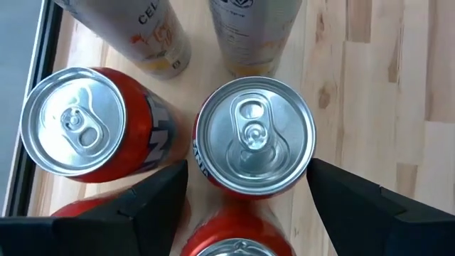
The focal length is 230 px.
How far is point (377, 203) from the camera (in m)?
0.064
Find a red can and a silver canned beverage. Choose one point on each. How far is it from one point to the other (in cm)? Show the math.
Red can: pixel (240, 230), depth ≈ 10.7 cm
Silver canned beverage: pixel (254, 129), depth ≈ 10.4 cm
Gap in the image plane ≈ 4.8 cm
Depth gap = 10.7 - 10.4 = 0.3 cm
Straight-line distance = √(gap in the image plane² + depth gap²) = √(4.8² + 0.3²) = 4.8 cm
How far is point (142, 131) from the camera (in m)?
0.122
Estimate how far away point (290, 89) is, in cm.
10.8
